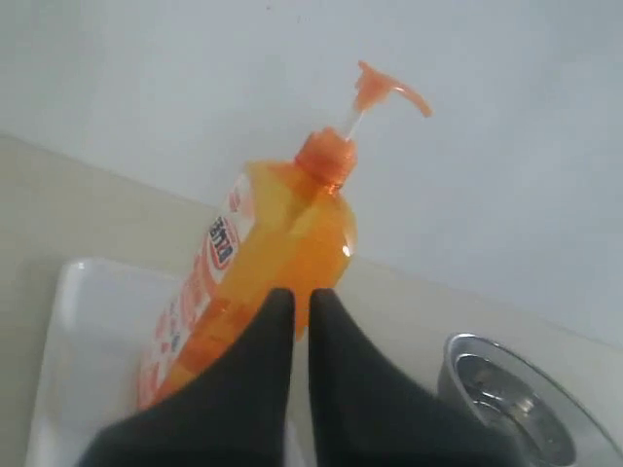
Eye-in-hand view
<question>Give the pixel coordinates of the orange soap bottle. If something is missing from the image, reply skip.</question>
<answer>(263, 262)</answer>
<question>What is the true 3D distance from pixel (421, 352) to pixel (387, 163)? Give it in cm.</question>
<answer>27.5cm</answer>
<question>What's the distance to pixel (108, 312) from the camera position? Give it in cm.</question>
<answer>43.1cm</answer>
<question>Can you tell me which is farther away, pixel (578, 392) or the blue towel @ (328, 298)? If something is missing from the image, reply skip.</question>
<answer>skip</answer>
